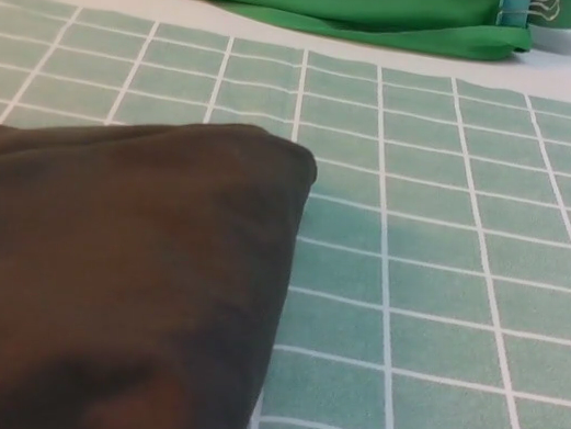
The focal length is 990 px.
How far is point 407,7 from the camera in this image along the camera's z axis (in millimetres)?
589

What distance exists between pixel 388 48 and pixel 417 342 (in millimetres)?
267

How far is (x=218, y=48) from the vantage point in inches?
20.53

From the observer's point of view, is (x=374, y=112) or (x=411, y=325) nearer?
(x=411, y=325)

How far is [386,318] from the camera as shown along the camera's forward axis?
37.0 cm

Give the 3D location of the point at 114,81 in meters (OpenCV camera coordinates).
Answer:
(-0.079, -0.062, 0.469)

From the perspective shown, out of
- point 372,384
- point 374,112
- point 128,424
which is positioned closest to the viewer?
point 128,424

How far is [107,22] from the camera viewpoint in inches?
20.76

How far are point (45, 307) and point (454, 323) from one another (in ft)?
0.54

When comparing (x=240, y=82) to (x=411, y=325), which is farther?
(x=240, y=82)

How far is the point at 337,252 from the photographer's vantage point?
402 mm

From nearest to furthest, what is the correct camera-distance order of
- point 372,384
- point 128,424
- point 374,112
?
point 128,424, point 372,384, point 374,112

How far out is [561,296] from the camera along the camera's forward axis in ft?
1.28

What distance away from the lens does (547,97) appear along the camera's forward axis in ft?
1.79

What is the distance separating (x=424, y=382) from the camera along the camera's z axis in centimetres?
34.1

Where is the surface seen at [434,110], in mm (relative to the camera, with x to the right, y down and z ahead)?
(78, -55, 520)

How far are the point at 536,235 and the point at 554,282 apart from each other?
0.03 metres

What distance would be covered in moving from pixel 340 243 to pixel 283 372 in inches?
3.33

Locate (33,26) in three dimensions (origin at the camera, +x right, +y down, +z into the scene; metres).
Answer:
(-0.127, -0.094, 0.510)

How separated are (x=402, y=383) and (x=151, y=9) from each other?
306mm

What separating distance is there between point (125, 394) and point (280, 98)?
285 mm

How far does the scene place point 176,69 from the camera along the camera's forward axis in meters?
0.49

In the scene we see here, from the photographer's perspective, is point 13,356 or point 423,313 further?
point 423,313
